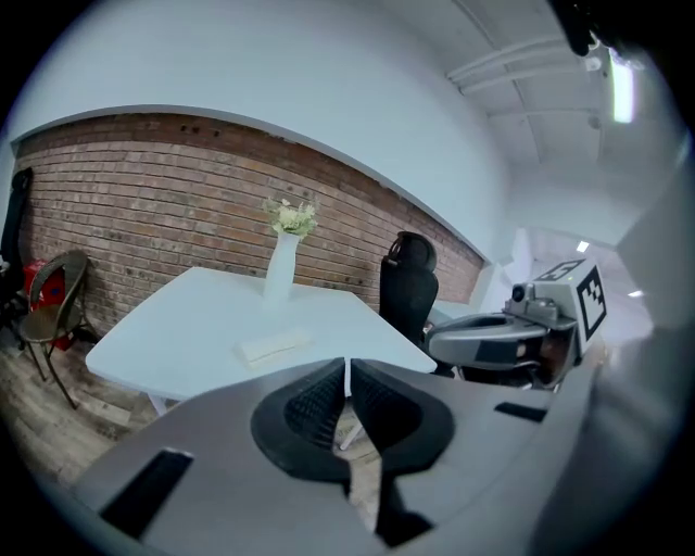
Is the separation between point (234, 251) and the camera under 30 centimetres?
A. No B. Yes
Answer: A
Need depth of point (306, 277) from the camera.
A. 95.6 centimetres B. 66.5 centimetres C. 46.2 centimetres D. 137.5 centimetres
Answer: A
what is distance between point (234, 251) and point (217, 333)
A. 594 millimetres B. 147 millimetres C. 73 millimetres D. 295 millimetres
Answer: A
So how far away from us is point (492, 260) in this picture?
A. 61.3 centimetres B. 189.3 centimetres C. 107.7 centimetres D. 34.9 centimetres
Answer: B
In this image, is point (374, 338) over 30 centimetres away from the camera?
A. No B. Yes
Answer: B
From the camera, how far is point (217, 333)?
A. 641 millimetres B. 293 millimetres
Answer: B
